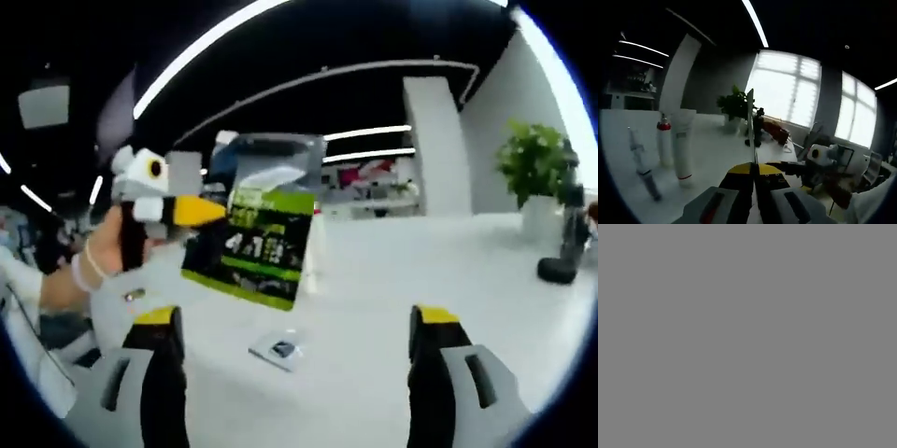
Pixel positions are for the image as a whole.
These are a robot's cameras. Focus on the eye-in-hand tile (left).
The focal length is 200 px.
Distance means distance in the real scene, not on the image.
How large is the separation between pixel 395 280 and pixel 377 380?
22.0 centimetres

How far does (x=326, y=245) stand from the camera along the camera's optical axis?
2.030ft

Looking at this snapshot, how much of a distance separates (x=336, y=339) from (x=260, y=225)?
15.0cm

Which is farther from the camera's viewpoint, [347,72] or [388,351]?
[347,72]

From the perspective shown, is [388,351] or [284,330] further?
[284,330]

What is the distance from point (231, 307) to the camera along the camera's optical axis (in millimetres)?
287

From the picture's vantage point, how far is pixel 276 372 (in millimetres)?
149

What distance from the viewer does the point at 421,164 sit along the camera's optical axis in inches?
88.62

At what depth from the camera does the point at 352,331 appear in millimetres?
199

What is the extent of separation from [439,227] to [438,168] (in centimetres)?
203.8

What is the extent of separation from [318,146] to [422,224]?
78.6 centimetres

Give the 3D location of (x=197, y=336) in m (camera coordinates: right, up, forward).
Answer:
(-0.131, -0.150, 0.206)

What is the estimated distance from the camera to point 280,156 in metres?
0.178

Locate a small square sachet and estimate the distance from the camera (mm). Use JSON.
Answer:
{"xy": [280, 349], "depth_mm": 184}

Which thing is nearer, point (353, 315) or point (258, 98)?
point (353, 315)

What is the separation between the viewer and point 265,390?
12.6 cm

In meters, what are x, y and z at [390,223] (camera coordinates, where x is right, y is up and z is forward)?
(0.443, -0.002, 0.880)

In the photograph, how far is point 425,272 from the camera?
12.06 inches
